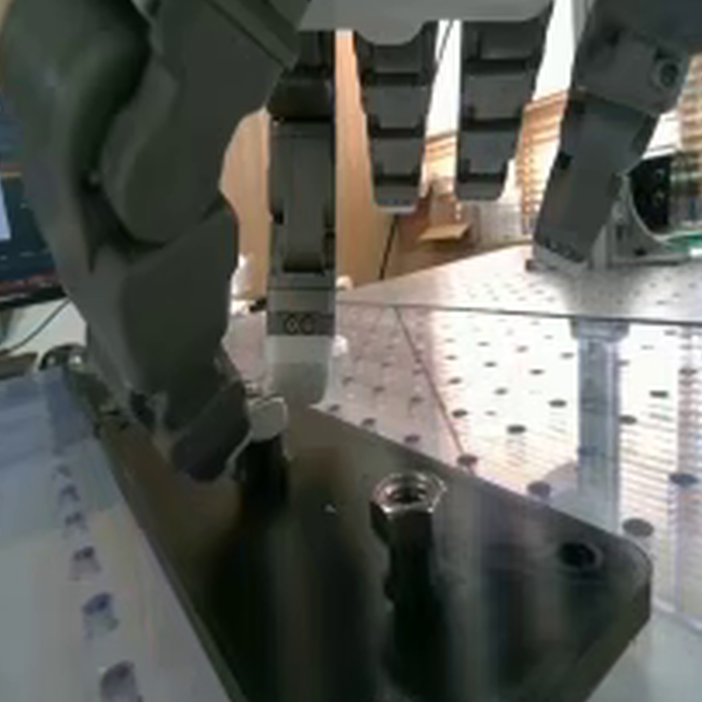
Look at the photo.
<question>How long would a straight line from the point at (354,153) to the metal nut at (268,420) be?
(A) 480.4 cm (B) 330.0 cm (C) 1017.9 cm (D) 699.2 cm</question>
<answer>(B)</answer>
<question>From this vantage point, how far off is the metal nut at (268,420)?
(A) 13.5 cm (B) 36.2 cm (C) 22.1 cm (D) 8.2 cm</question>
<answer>(A)</answer>
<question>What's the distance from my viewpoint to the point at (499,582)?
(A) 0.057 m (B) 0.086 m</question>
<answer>(B)</answer>
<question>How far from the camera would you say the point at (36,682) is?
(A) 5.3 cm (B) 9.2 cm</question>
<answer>(B)</answer>
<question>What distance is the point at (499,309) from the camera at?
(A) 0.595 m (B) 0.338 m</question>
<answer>(B)</answer>
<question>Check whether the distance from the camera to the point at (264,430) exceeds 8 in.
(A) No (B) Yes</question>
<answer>(A)</answer>
